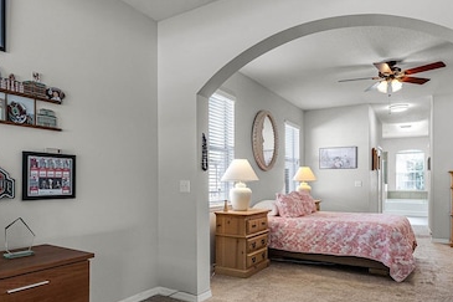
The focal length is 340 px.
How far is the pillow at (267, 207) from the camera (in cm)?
550.0
